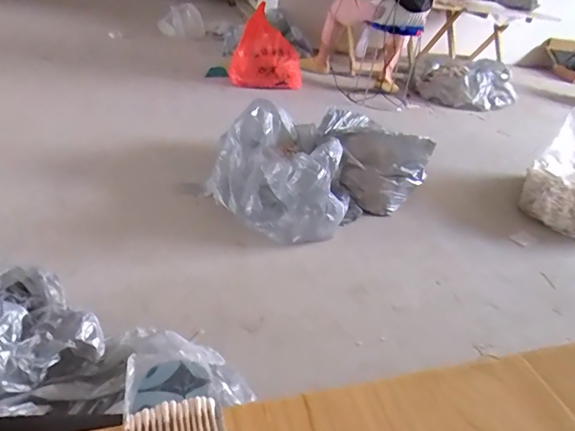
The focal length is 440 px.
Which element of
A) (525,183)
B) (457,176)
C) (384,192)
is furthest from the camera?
(457,176)

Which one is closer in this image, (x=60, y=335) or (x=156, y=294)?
(x=60, y=335)

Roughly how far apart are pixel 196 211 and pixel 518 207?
1.177 metres

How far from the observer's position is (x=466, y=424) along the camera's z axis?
0.310 meters

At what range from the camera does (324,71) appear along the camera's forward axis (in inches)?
106.02

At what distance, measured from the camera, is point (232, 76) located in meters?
2.411

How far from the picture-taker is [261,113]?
1504mm

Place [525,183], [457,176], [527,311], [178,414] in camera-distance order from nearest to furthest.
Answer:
[178,414] < [527,311] < [525,183] < [457,176]

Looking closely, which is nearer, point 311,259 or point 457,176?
point 311,259

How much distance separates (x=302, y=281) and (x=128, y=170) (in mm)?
946

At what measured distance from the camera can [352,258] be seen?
4.283 ft

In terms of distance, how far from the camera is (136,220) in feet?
5.105

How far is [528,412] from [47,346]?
794mm

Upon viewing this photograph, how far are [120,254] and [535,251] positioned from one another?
1355mm

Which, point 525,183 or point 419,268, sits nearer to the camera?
point 419,268

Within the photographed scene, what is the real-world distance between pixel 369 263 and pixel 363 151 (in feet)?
1.372

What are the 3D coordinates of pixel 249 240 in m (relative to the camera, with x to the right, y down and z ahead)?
(-0.113, 0.073, 1.307)

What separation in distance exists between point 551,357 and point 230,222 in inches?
41.30

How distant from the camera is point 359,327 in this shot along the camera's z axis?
3.454 ft

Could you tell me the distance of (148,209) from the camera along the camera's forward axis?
5.078 ft

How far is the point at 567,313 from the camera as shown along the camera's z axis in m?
1.149

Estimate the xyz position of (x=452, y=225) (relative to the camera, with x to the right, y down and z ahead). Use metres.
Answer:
(0.585, 0.036, 1.565)

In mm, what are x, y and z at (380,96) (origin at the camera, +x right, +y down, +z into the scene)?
(528, -672, 2500)
